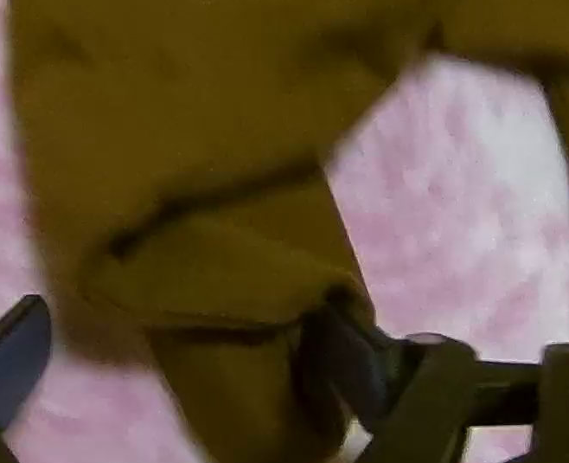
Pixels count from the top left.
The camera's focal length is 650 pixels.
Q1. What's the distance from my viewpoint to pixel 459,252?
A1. The depth of pixel 459,252 is 210 mm.

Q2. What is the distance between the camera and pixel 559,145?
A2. Along the camera's viewing axis, pixel 559,145 is 234 mm out.

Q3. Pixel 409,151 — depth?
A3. From the viewpoint of this photo, pixel 409,151 is 214 mm away.

